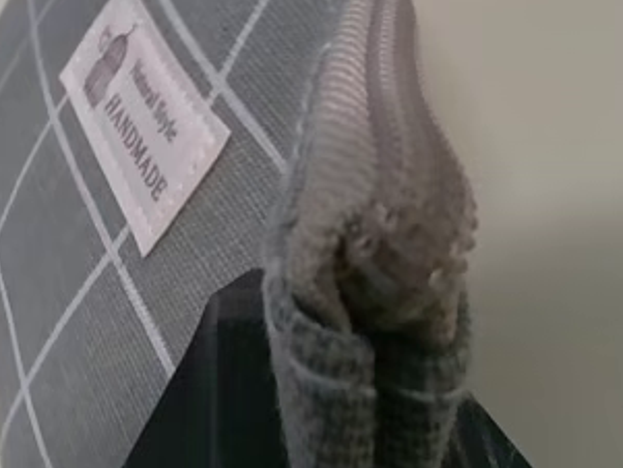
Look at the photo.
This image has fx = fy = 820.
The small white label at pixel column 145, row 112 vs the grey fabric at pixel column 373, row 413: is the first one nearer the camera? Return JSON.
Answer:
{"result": false}
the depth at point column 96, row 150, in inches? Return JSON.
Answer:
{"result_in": 6.0}
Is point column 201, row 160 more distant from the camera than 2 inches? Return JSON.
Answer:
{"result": true}
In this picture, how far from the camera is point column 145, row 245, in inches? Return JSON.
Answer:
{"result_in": 5.2}
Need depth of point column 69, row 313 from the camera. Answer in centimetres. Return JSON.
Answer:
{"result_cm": 14.4}
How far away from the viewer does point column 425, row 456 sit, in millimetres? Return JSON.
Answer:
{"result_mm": 59}
